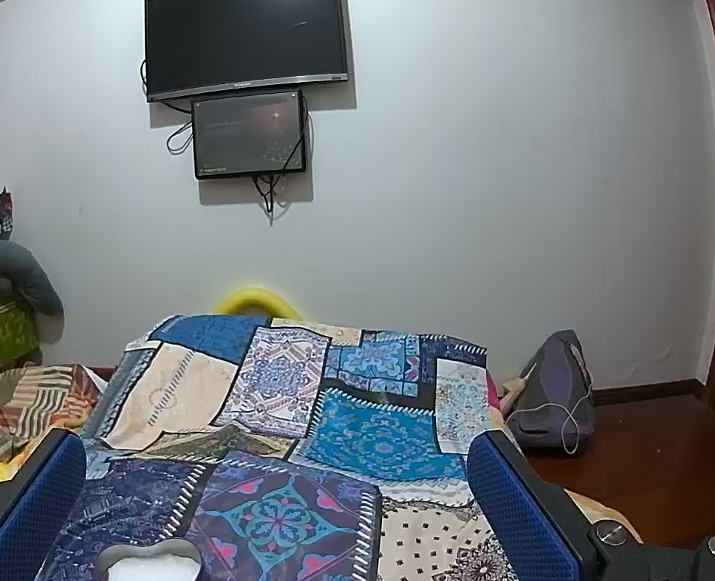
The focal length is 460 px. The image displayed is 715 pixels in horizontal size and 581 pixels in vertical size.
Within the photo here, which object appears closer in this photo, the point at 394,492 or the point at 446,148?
the point at 394,492

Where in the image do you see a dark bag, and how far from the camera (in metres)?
[557,396], 1.481 metres

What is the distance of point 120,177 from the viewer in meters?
1.569

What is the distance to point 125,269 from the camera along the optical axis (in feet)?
5.414

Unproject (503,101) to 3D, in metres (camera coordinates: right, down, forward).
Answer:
(0.564, -0.691, 1.535)

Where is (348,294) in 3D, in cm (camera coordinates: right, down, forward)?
(-3.4, 1.6, 169.6)

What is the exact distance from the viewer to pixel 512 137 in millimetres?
1566

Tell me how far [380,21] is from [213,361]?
1.330m

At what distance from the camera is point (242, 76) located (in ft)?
4.703

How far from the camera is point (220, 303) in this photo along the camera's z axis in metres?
1.693

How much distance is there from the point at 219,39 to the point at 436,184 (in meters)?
0.932

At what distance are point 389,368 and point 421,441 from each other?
192 mm

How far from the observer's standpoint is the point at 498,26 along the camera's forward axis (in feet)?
4.820

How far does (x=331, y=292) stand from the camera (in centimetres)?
169.1

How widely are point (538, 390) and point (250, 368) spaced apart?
1097 millimetres

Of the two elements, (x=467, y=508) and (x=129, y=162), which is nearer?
(x=467, y=508)

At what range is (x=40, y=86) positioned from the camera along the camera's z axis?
1459 millimetres

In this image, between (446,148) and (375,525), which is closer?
(375,525)
